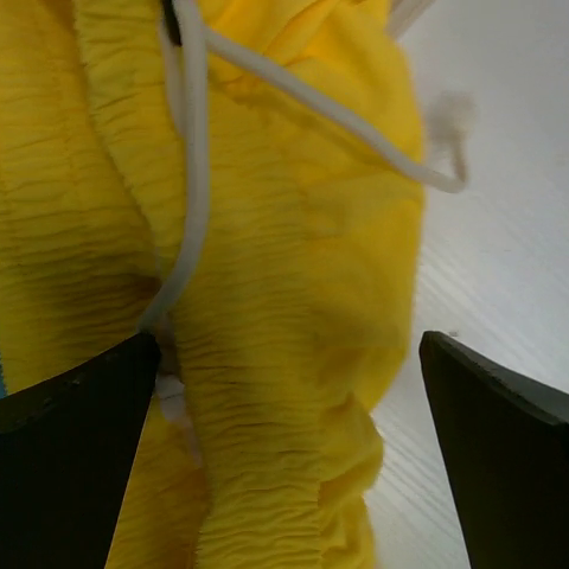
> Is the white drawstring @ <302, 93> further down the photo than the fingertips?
No.
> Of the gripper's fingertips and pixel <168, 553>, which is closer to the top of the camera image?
The gripper's fingertips are closer to the top edge than pixel <168, 553>.
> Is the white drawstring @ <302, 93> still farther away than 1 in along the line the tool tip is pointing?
Yes.
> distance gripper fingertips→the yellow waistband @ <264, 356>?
I estimate 0.021 m.
